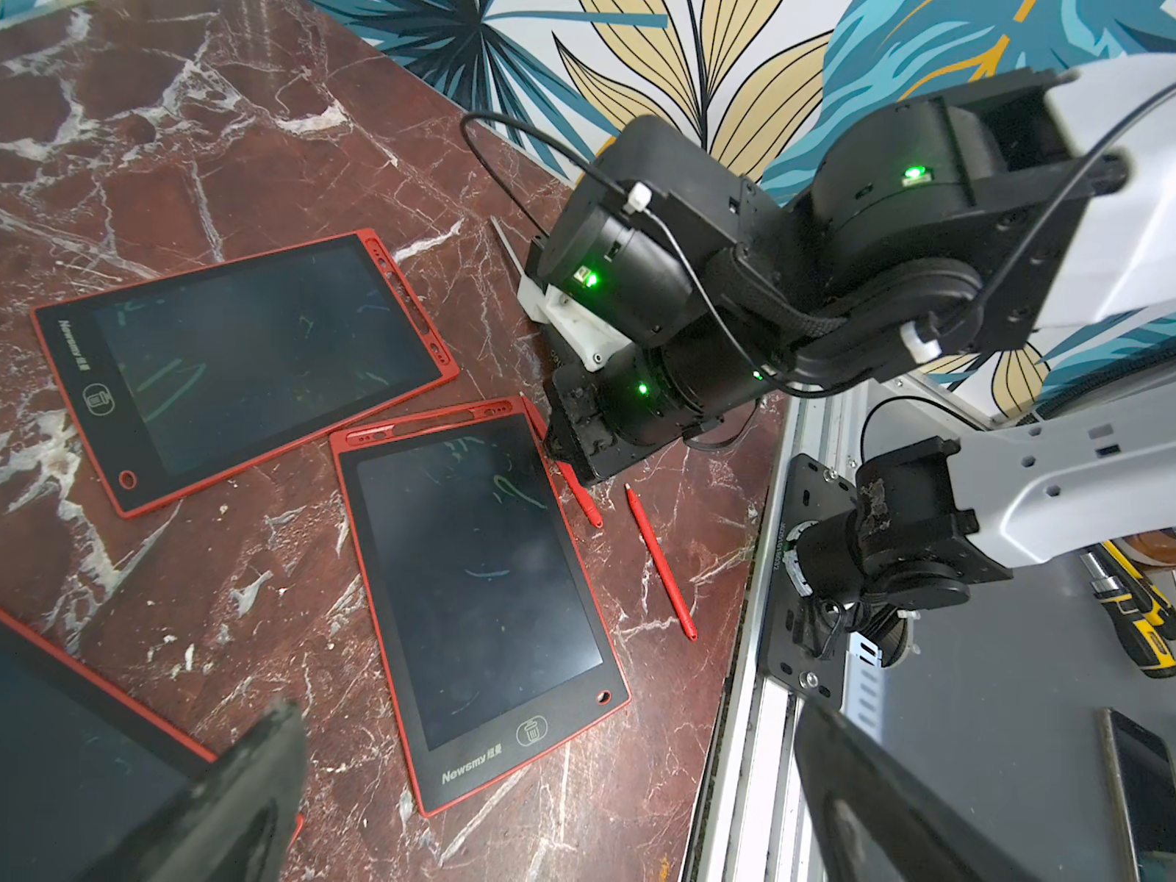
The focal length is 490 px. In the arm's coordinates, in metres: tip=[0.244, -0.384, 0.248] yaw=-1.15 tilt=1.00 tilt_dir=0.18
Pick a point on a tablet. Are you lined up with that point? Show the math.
Tablet: at (210, 365)
Going straight down, the gripper lands at: (415, 719)
Gap right in the picture ~ -0.156 m
Gap up in the picture ~ 0.195 m
Picture right, in the arm's axes = (cos(yaw), sin(yaw)) = (cos(-1.15), sin(-1.15)) = (0.408, -0.913)
Picture up, in the arm's axes = (-sin(yaw), cos(yaw)) = (0.913, 0.408)
Move = gap right * picture right + gap up * picture up = -0.156 * (0.408, -0.913) + 0.195 * (0.913, 0.408) = (0.114, 0.222) m
Goal = tip + move = (0.244, -0.384) + (0.114, 0.222) = (0.358, -0.162) m
Distance to move = sqrt(0.114**2 + 0.222**2) = 0.250 m
Lined up (within 0.02 m)? 0.250 >= 0.02, so no
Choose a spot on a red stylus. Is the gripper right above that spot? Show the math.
Red stylus: at (636, 509)
Going straight down, the gripper lands at: (415, 719)
Gap right in the picture ~ 0.156 m
Gap up in the picture ~ 0.137 m
Picture right, in the arm's axes = (cos(yaw), sin(yaw)) = (cos(-1.15), sin(-1.15)) = (0.408, -0.913)
Picture up, in the arm's axes = (-sin(yaw), cos(yaw)) = (0.913, 0.408)
Move = gap right * picture right + gap up * picture up = 0.156 * (0.408, -0.913) + 0.137 * (0.913, 0.408) = (0.189, -0.087) m
Goal = tip + move = (0.244, -0.384) + (0.189, -0.087) = (0.433, -0.471) m
Distance to move = sqrt(0.189**2 + (-0.087)**2) = 0.208 m
Lined up (within 0.02 m)? 0.208 >= 0.02, so no
